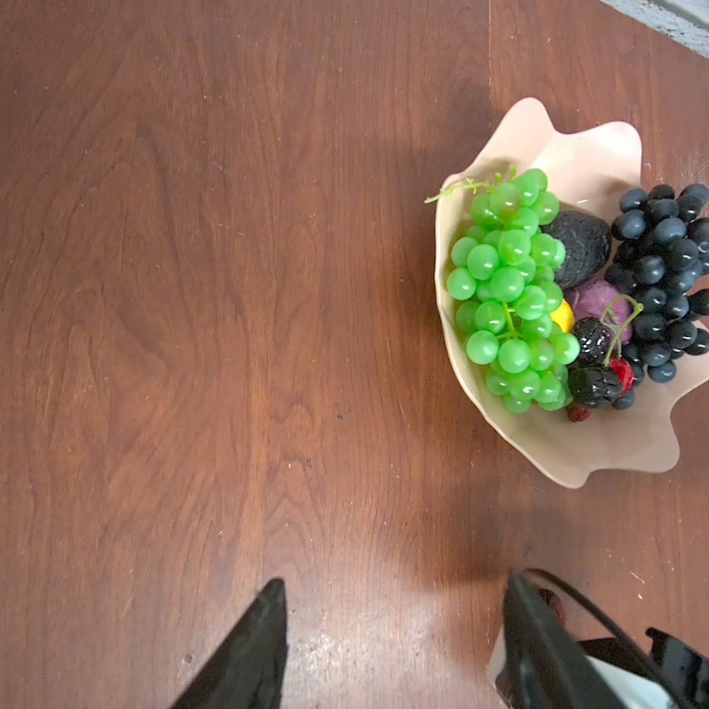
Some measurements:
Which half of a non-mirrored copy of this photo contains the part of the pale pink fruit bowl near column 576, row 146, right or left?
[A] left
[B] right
B

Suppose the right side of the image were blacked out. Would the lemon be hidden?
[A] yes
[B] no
A

